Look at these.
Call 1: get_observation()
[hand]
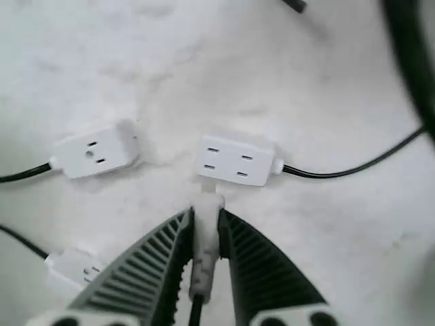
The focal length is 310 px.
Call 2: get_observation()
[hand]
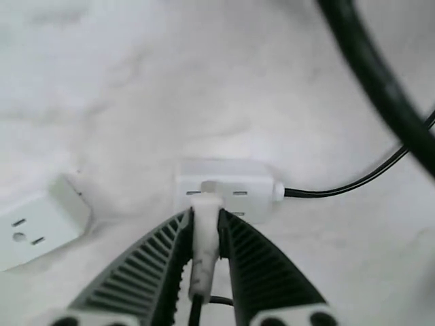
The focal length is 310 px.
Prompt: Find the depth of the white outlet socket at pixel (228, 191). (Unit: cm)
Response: Maybe 15 cm.

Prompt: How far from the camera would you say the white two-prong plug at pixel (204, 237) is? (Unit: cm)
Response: The camera is 12 cm from the white two-prong plug at pixel (204, 237).

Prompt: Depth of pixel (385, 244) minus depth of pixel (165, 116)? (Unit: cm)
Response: Just about 7 cm.

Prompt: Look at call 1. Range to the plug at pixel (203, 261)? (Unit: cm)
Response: Its depth is about 12 cm.

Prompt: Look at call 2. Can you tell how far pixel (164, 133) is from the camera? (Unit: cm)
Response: Looks like 15 cm.

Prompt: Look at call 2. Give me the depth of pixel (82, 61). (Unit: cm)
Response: It's roughly 12 cm from the lens.

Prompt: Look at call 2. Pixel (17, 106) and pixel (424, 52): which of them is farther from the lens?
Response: Farther: pixel (424, 52)

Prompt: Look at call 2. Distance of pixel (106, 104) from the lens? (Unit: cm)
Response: Roughly 13 cm.

